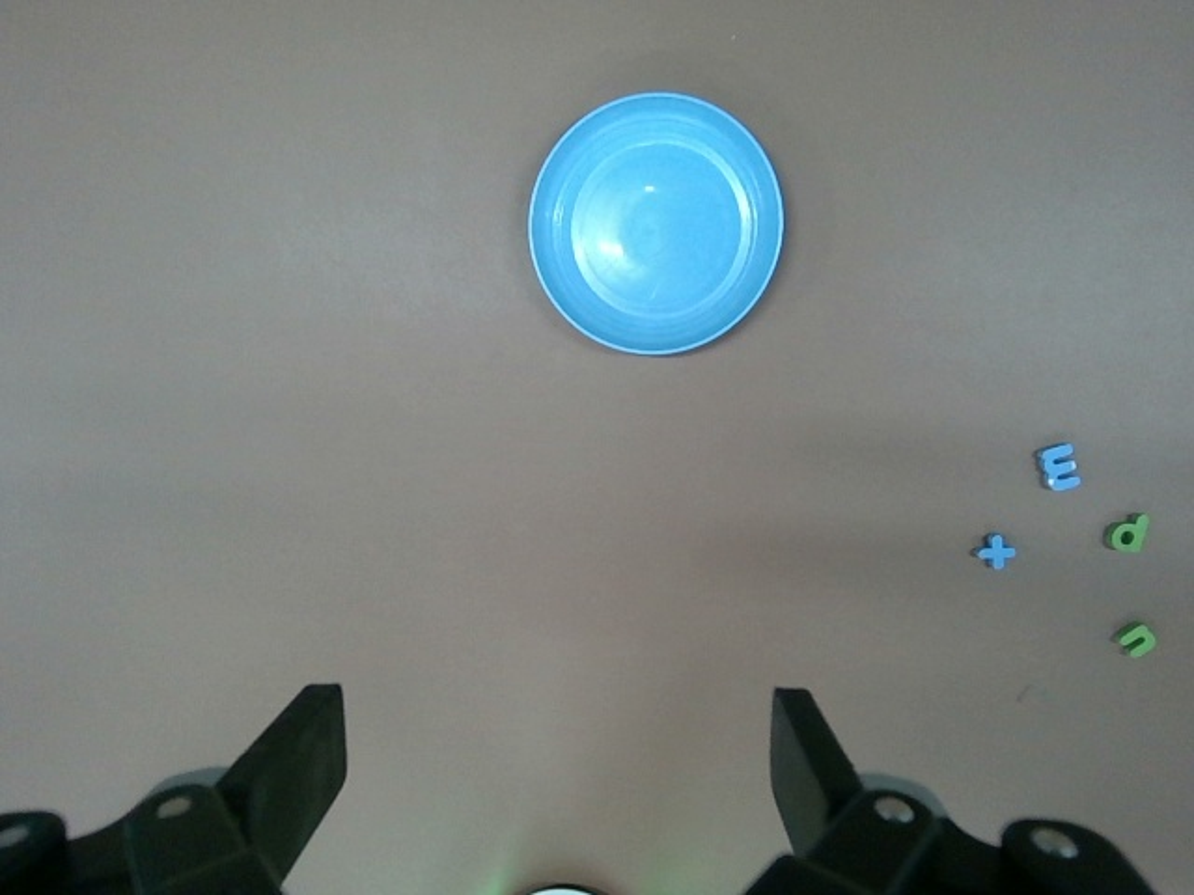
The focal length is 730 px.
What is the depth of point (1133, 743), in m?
0.62
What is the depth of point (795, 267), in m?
0.58
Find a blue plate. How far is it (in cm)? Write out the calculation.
Location: (657, 206)
Endpoints: (655, 94), (655, 353)
Apparent size = 353 − 94 = 259 px
True size ≈ 19.8 cm
Depth = focal length × true size / apparent size = 730 × 19.8 / 259 = 55.8 cm
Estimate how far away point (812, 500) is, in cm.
61.3
